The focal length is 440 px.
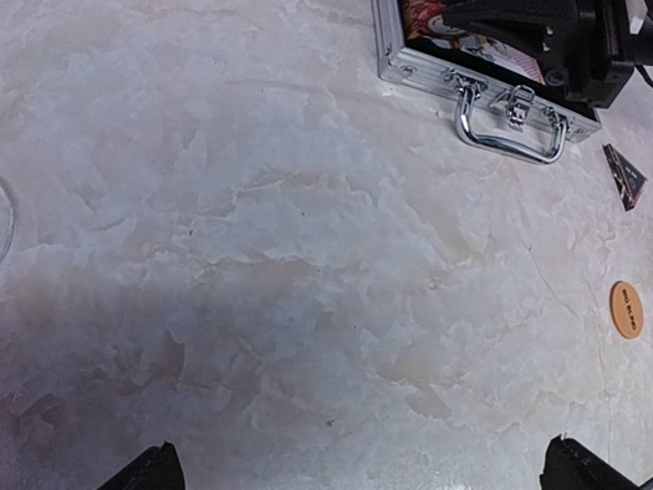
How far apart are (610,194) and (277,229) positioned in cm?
31.1

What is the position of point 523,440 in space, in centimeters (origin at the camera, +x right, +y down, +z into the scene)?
(11.8, 11.9, 23.0)

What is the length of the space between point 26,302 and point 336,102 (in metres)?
0.207

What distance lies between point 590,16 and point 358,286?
0.188 metres

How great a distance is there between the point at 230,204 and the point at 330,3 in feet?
0.606

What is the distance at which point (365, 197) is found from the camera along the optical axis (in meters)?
0.248

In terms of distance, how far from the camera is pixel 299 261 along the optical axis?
222 mm

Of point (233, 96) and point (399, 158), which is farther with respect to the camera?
point (399, 158)

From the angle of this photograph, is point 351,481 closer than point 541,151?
Yes

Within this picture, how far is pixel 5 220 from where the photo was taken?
0.575 ft

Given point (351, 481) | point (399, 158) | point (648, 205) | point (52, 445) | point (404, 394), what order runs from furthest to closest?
point (648, 205)
point (399, 158)
point (404, 394)
point (351, 481)
point (52, 445)

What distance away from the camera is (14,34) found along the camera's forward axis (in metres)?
0.205

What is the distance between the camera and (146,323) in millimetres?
187

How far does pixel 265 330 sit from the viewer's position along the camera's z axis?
205mm

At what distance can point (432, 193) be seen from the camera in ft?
0.873

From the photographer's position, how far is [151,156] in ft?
0.698

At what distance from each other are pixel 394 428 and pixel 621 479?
15.6 centimetres

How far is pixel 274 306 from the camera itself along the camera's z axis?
21.0cm

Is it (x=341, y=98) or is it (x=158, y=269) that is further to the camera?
(x=341, y=98)

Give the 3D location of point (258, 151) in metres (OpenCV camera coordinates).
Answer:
(-0.037, -0.051, 0.234)

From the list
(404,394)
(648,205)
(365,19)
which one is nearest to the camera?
(404,394)

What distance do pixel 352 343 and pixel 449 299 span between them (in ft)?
0.219

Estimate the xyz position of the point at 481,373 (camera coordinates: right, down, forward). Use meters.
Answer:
(0.089, 0.075, 0.236)
